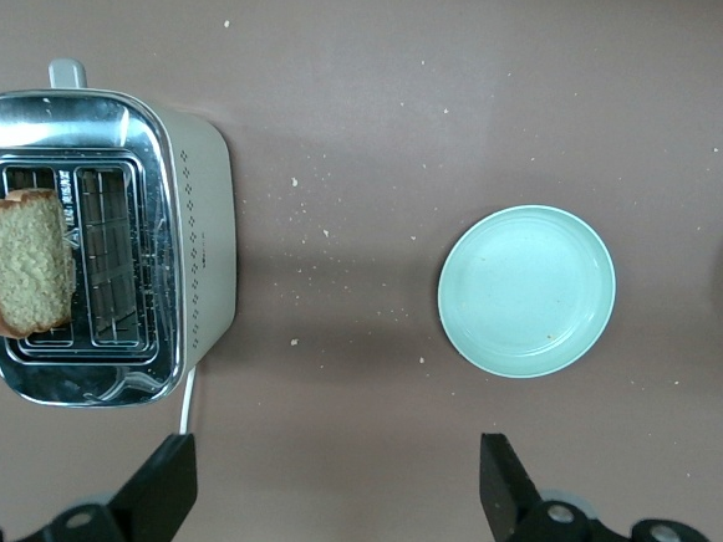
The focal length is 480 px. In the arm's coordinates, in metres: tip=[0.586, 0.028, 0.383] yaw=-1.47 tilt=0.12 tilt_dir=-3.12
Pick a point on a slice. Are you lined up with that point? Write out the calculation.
Slice: at (19, 252)
Where the gripper would land: (363, 245)
Offset right in the image: about -0.242 m
Offset up in the image: about 0.034 m
Image right, in the arm's axes = (cos(yaw), sin(yaw)) = (cos(-1.47), sin(-1.47)) = (0.101, -0.995)
Image up, in the arm's axes = (-sin(yaw), cos(yaw)) = (0.995, 0.101)
Move = offset right * image right + offset up * image up = -0.242 * (0.101, -0.995) + 0.034 * (0.995, 0.101) = (0.009, 0.244) m
New position = tip + move = (0.586, 0.028) + (0.009, 0.244) = (0.595, 0.272) m
Distance to move = sqrt(0.009^2 + 0.244^2) = 0.244 m
Lined up (within 0.02 m)? 0.244 >= 0.02, so no
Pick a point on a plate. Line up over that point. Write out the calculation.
Plate: at (528, 277)
Where the gripper would land: (363, 245)
Offset right in the image: about 0.186 m
Offset up in the image: about -0.040 m
Image right, in the arm's axes = (cos(yaw), sin(yaw)) = (cos(-1.47), sin(-1.47)) = (0.101, -0.995)
Image up, in the arm's axes = (-sin(yaw), cos(yaw)) = (0.995, 0.101)
Move = offset right * image right + offset up * image up = 0.186 * (0.101, -0.995) + (-0.040) * (0.995, 0.101) = (-0.021, -0.189) m
New position = tip + move = (0.586, 0.028) + (-0.021, -0.189) = (0.565, -0.161) m
Distance to move = sqrt((-0.021)^2 + (-0.189)^2) = 0.190 m
Already lined up (within 0.02 m)? 0.190 >= 0.02, so no
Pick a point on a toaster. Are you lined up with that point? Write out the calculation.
Toaster: at (137, 169)
Where the gripper would land: (363, 245)
Offset right in the image: about -0.160 m
Offset up in the image: about 0.091 m
Image right, in the arm's axes = (cos(yaw), sin(yaw)) = (cos(-1.47), sin(-1.47)) = (0.101, -0.995)
Image up, in the arm's axes = (-sin(yaw), cos(yaw)) = (0.995, 0.101)
Move = offset right * image right + offset up * image up = -0.160 * (0.101, -0.995) + 0.091 * (0.995, 0.101) = (0.074, 0.168) m
New position = tip + move = (0.586, 0.028) + (0.074, 0.168) = (0.660, 0.196) m
Distance to move = sqrt(0.074^2 + 0.168^2) = 0.184 m
Lined up (within 0.02 m)? 0.184 >= 0.02, so no
